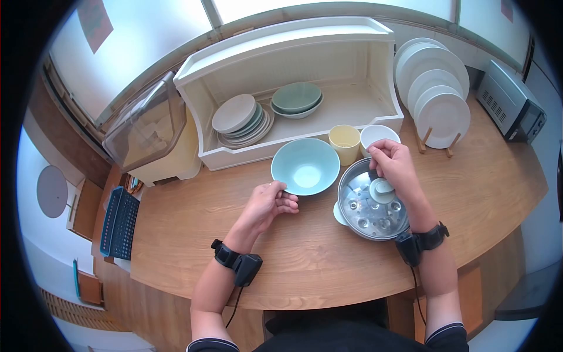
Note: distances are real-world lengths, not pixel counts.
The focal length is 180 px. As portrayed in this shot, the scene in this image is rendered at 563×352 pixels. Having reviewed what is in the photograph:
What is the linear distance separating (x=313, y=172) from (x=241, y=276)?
27.1 centimetres

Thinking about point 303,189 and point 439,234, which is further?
point 303,189

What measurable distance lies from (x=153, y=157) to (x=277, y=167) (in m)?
0.36

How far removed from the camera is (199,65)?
0.35 meters

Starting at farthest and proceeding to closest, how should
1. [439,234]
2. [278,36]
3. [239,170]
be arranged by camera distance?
[239,170] → [278,36] → [439,234]

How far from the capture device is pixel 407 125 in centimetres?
45.5

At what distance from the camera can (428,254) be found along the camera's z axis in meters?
0.24

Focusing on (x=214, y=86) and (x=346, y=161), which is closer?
(x=346, y=161)

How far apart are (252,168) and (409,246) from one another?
16.59 inches

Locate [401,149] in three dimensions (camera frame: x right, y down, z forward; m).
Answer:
(0.186, -0.054, 0.278)

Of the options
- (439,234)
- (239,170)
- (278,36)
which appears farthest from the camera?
(239,170)

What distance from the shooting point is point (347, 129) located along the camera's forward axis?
0.50m

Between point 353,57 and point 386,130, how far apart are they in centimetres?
30.0

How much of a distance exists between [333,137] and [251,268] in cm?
39.0

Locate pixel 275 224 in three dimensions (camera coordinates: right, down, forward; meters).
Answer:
(-0.045, 0.098, 0.401)

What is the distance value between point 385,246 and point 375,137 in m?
0.25

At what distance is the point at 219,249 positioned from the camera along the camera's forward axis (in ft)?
0.97

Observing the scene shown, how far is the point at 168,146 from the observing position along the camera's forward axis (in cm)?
38.4

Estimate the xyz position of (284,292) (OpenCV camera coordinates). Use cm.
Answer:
(-2.3, 22.9, 32.1)

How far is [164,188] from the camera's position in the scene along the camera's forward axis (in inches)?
20.49

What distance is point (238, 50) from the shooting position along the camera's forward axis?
333 mm

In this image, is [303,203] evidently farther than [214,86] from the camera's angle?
No

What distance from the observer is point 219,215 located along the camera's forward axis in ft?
1.42
